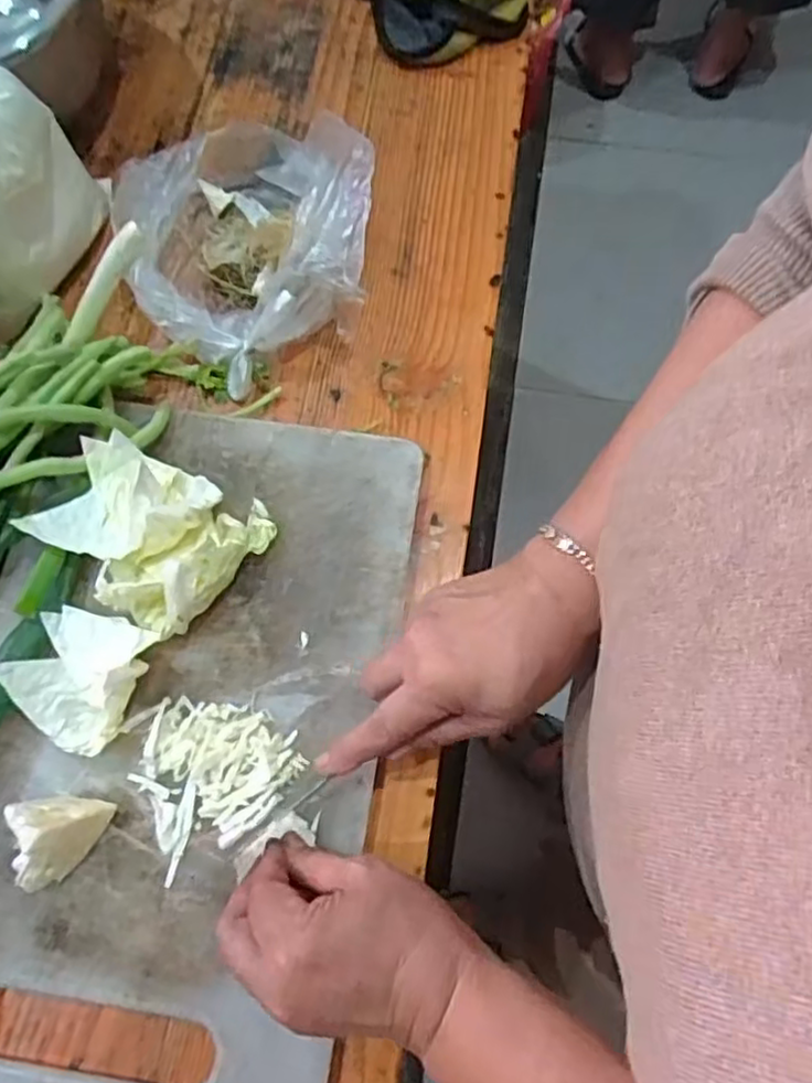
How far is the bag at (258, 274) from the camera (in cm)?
49.6
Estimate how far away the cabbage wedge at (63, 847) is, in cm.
39.3
